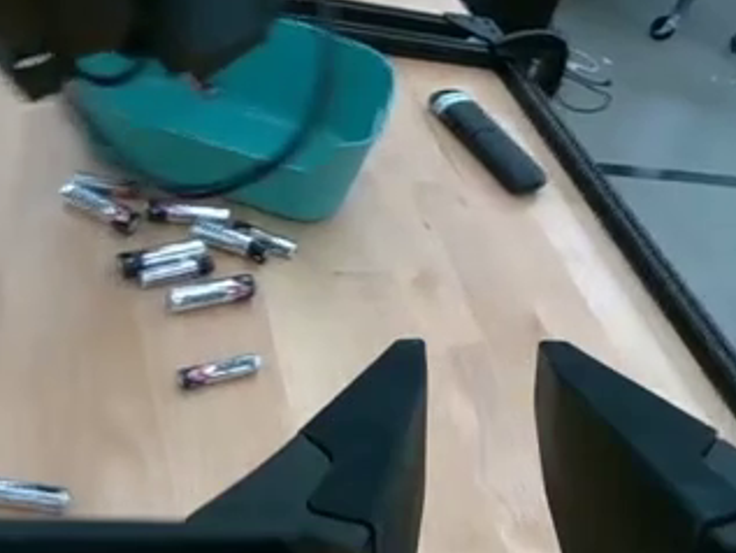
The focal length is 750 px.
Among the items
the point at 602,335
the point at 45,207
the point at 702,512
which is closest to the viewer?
the point at 702,512

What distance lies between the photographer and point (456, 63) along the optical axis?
0.77 metres

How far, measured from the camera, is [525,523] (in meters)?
0.39

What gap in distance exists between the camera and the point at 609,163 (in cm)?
247.2

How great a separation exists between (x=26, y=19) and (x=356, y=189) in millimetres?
311

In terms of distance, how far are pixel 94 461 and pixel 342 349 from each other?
14.8cm

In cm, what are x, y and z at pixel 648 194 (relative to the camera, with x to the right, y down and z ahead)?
(91.8, -27.0, 238.9)

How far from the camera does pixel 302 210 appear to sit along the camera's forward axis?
511 millimetres

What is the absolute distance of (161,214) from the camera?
479 mm

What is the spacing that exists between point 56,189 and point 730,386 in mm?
461

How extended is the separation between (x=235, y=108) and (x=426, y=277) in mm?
213

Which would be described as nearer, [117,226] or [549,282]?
[117,226]

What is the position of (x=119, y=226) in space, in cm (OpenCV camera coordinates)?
(-15.0, -3.1, 46.4)

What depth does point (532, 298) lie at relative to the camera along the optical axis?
52.6cm

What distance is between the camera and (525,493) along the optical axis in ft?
1.34

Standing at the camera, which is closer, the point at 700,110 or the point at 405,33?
the point at 405,33

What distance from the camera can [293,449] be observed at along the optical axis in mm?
72

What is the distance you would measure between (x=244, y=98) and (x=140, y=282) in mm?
212

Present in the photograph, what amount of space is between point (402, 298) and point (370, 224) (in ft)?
0.24

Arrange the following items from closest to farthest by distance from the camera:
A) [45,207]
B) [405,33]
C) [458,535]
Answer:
[458,535] → [45,207] → [405,33]

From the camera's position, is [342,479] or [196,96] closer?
[342,479]

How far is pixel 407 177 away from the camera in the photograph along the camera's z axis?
592mm

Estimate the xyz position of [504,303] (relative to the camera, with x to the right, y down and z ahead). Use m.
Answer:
(0.095, 0.018, 0.517)
